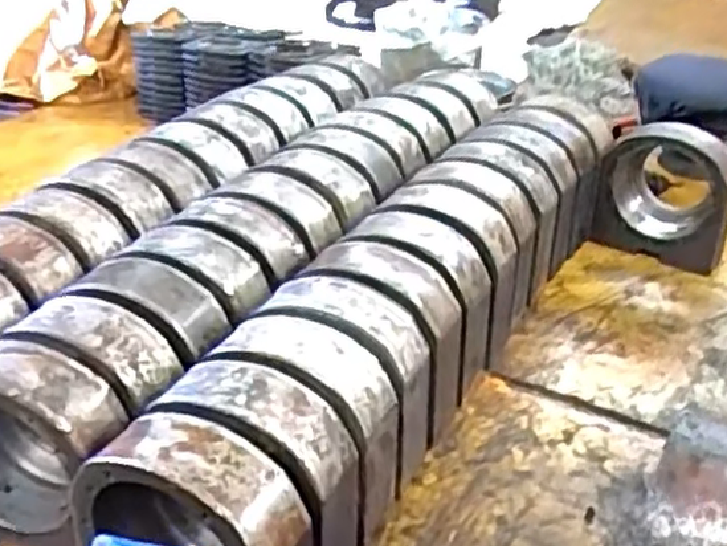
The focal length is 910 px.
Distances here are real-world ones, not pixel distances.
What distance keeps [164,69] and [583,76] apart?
1068 millimetres

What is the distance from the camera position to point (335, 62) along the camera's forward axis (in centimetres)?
184.2

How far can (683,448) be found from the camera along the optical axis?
0.842 metres

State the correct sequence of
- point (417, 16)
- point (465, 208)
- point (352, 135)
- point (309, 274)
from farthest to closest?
1. point (417, 16)
2. point (352, 135)
3. point (465, 208)
4. point (309, 274)

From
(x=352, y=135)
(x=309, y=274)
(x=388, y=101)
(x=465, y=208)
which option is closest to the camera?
(x=309, y=274)

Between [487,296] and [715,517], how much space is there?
0.481m

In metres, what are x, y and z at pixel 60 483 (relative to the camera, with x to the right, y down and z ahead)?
(-0.349, 0.241, 1.065)

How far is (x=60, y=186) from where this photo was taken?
1.332 m

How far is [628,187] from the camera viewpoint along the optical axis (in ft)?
5.236

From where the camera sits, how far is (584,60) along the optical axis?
238.4cm

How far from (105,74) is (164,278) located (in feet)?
4.281

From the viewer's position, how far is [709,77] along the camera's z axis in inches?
68.60

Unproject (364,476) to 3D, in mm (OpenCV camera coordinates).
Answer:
(2, 221, 998)

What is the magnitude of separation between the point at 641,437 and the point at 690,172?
859mm

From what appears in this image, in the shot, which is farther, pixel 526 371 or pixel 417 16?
pixel 417 16

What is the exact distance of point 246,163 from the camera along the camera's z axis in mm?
1555

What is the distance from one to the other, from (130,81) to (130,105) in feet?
0.194

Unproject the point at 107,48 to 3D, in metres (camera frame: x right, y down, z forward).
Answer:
(-0.623, -0.548, 2.214)

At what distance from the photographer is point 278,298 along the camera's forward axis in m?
1.124

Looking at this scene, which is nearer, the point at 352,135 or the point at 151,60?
the point at 352,135

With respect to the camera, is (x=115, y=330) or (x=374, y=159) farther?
(x=374, y=159)

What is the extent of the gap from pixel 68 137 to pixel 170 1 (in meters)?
0.554

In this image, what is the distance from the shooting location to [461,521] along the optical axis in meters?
1.111
